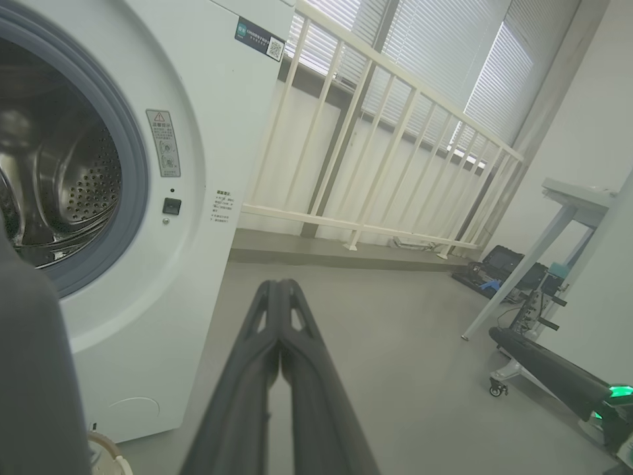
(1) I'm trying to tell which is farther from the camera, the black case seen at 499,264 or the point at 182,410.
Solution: The black case seen at 499,264
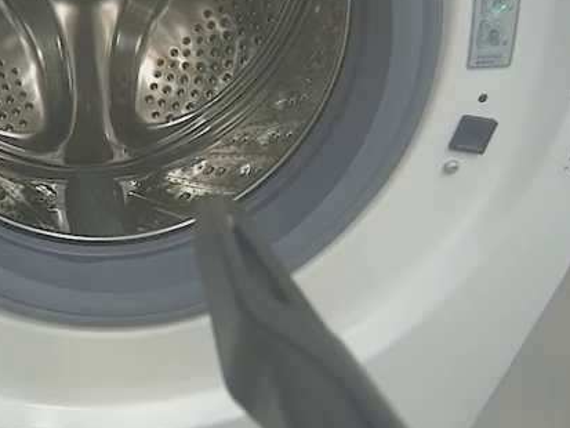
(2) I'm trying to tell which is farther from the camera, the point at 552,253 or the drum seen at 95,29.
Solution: The drum seen at 95,29
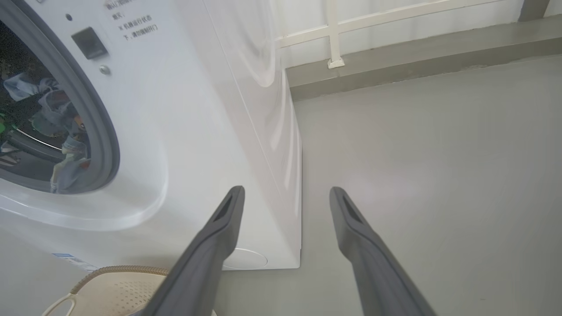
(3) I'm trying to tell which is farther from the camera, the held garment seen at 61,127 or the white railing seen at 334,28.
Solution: The white railing
